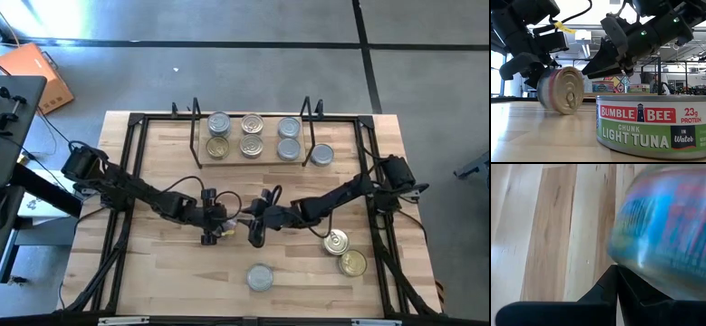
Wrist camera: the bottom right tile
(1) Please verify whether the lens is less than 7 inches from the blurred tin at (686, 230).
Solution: yes
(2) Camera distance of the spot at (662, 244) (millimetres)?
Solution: I'd estimate 87 millimetres.
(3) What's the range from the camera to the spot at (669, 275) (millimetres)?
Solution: Close to 88 millimetres.
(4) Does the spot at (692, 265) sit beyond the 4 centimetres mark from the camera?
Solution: yes
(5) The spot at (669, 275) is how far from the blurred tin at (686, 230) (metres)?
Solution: 0.028 metres or so.
